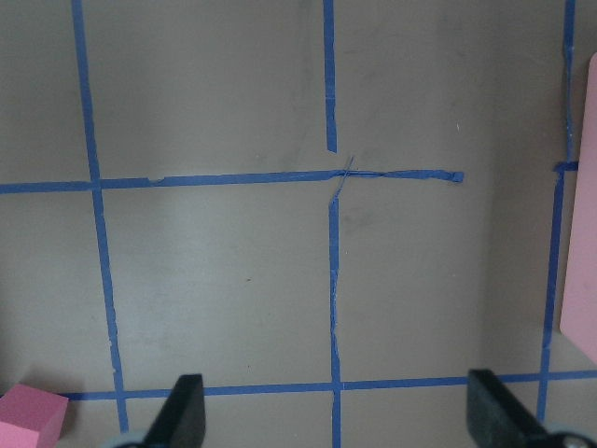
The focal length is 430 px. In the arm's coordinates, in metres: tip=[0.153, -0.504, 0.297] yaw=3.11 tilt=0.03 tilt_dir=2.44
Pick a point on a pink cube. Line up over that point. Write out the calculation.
Pink cube: at (32, 413)
Going straight down, the gripper lands at: (307, 245)
Gap right in the picture ≈ -0.292 m
Gap up in the picture ≈ -0.166 m
Picture right, in the arm's axes = (cos(yaw), sin(yaw)) = (cos(3.11), sin(3.11)) = (-1.000, 0.032)
Picture up, in the arm's axes = (-sin(yaw), cos(yaw)) = (-0.032, -1.000)
Move = gap right × picture right + gap up × picture up = -0.292 × (-1.000, 0.032) + (-0.166) × (-0.032, -1.000) = (0.297, 0.157) m
Target = tip + move = (0.153, -0.504) + (0.297, 0.157) = (0.450, -0.347) m
Distance to move = √(0.297² + 0.157²) = 0.336 m
Lined up before the move (within 0.02 m)? 0.336 ≥ 0.02, so no
